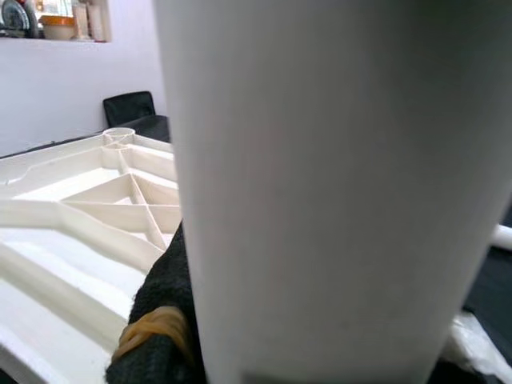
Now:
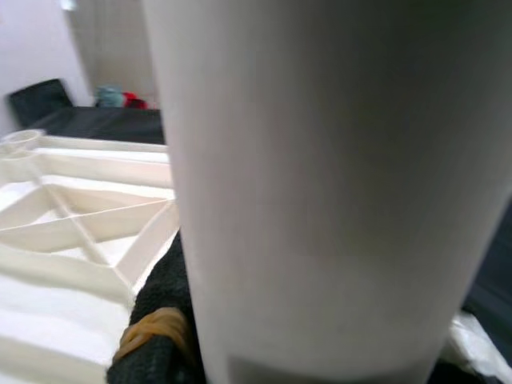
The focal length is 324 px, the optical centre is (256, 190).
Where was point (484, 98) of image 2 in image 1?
out of view
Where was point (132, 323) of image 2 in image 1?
on the gripper
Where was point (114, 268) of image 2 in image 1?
hidden
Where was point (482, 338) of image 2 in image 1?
on the gripper
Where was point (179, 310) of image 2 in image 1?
on the gripper
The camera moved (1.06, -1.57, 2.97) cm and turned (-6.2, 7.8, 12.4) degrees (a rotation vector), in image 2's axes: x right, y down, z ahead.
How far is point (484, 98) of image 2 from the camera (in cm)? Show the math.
In image 1: out of view, so can't triangulate
Depth: about 4.7 cm
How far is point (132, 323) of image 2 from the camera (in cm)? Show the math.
In image 1: it moves with the camera, so can't triangulate
Depth: about 6.9 cm
